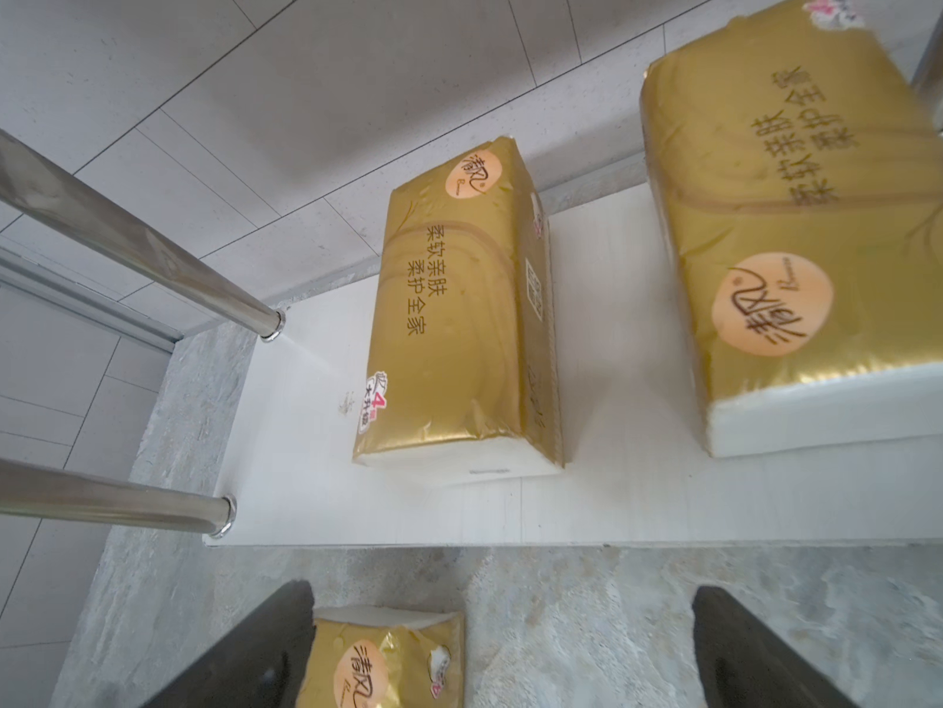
If the shiny metal leg at (x=158, y=512) should be pushed away from the stowed gold pack at (x=460, y=416), do the fingers go on its right or left side in the camera image?
right
Applying a synthetic depth-of-field filter focused right near the lens, which would lose more detail, the stowed gold pack at (x=460, y=416) or the shiny metal leg at (x=158, y=512)?
the shiny metal leg
If a divider were set up midway between the stowed gold pack at (x=460, y=416) and the shiny metal leg at (x=158, y=512), which compartment would the shiny metal leg at (x=158, y=512) end up in, from the camera's view: right or left?
left
Using a depth slice that isolates whichever of the shiny metal leg at (x=158, y=512) and the stowed gold pack at (x=460, y=416) is nearer, would the slice exclude the stowed gold pack at (x=460, y=416)?
no
